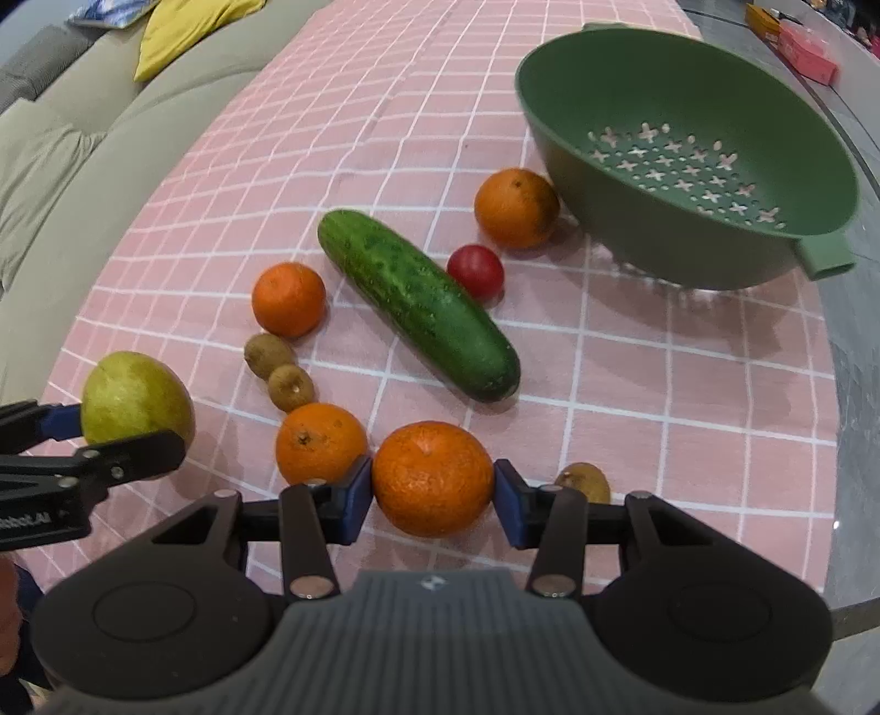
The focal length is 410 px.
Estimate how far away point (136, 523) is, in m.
0.214
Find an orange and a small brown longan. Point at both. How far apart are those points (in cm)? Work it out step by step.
Orange: at (432, 470), depth ~ 13.0 cm
Small brown longan: at (267, 351), depth ~ 21.0 cm
Difference across the image ~ 9.9 cm
Depth difference = 21.0 - 13.0 = 8.0 cm
Distance = sqrt(difference across the image**2 + depth difference**2) = sqrt(9.9**2 + 8.0**2) = 12.7 cm
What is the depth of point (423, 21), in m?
0.411
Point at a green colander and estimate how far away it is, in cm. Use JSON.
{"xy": [680, 152], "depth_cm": 22.8}
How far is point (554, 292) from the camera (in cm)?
20.9
